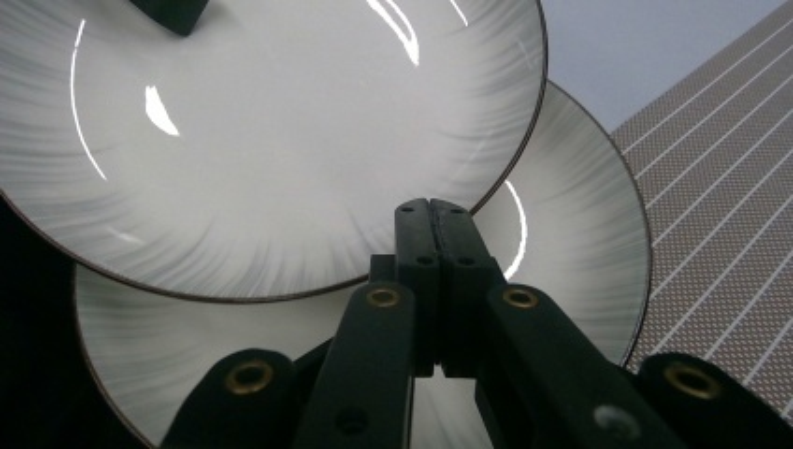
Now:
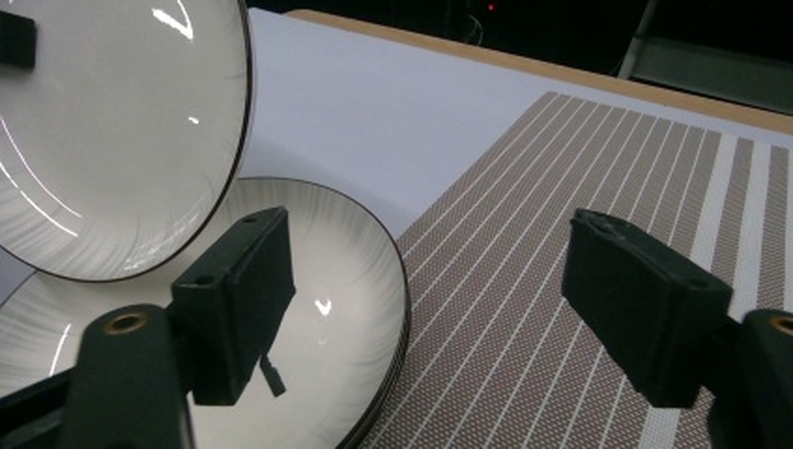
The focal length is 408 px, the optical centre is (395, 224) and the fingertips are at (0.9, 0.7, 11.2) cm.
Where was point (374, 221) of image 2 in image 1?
[594, 127]
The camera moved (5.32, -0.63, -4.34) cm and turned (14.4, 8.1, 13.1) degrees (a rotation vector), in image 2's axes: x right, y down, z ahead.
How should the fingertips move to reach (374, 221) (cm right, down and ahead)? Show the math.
Match in image 1: (594, 127)
Lens distortion: small
With the camera's turn undone = (594, 127) rotated by (-14.4, -8.1, -13.1) degrees = (508, 201)
Shift in x = 508 - 374 = 134 px
Pixels from centre = 508 - 395 = 113 px
Depth = (focal length * move right - pixels from centre * move ahead) / shift = (408 * 5.32 - 113 * (-4.34)) / 134 = (2170.56 - (-490.42)) / 134 = 2660.98 / 134 = 19.9 cm
Right of the camera = (x - centre x) * depth / focal length = (374 - 395) * 19.9 / 408 = -1.0 cm
Down from the camera = (y - centre y) * depth / focal length = (221 - 224) * 19.9 / 408 = -0.1 cm
Offset = (right, down, depth) - fingertips = (-1.0, -0.1, 19.9) - (0.9, 0.7, 11.2) = (-1.9, -0.8, 8.7) cm
Is that point where the fingertips would close? no
